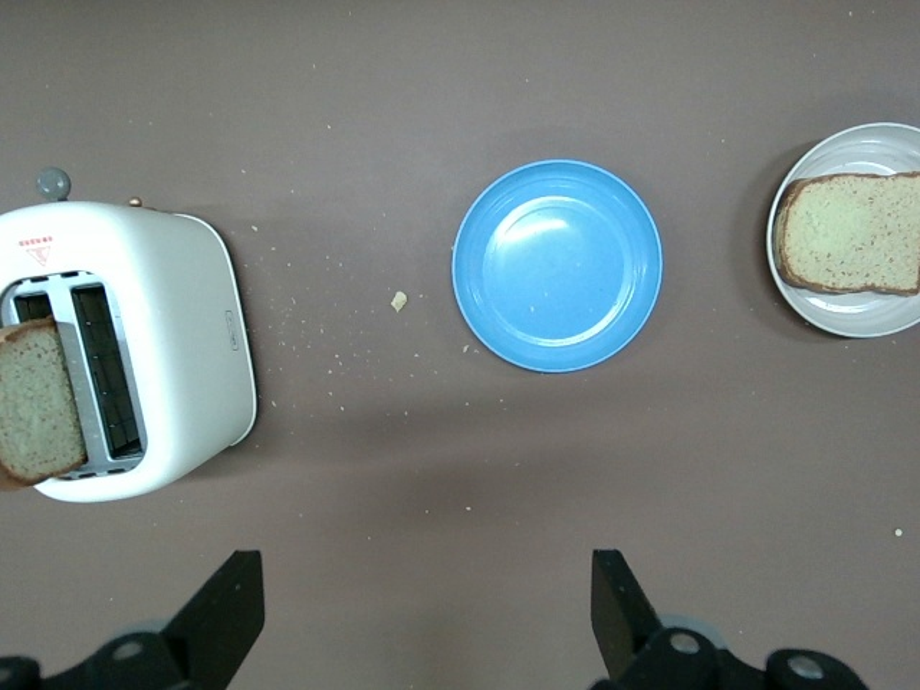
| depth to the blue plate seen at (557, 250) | 53.9 centimetres |
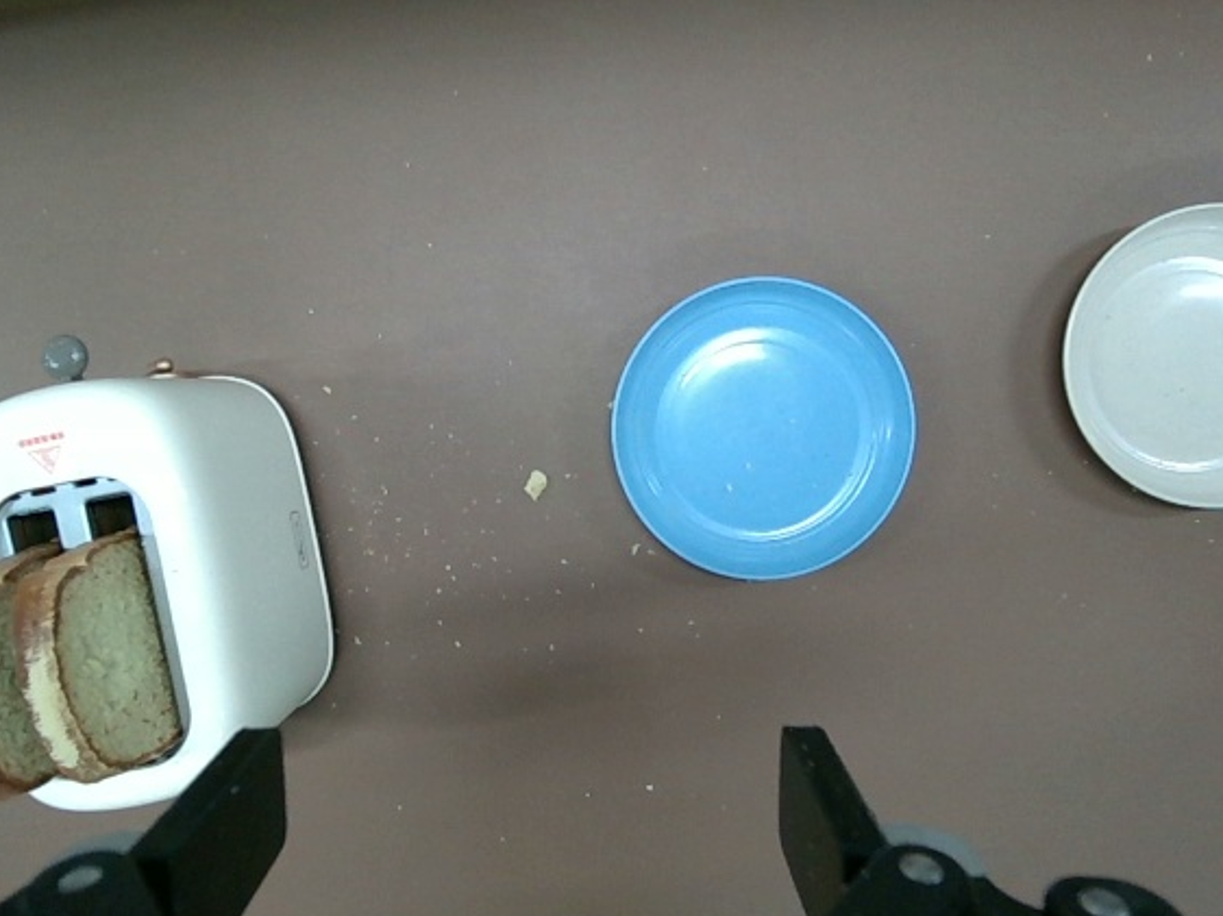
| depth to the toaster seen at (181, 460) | 43.2 centimetres |
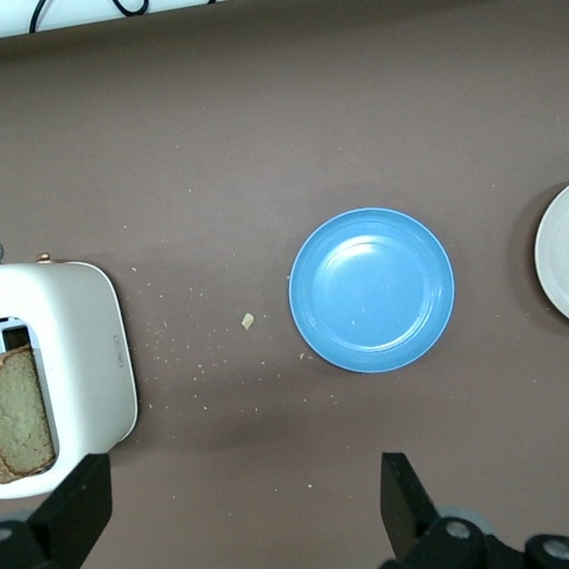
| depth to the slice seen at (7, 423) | 38.2 centimetres |
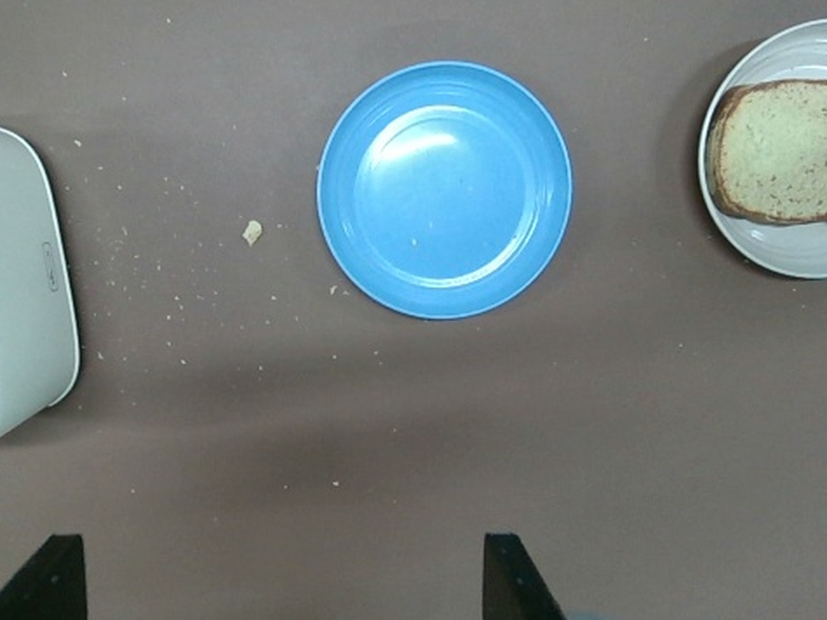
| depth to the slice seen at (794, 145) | 52.2 centimetres |
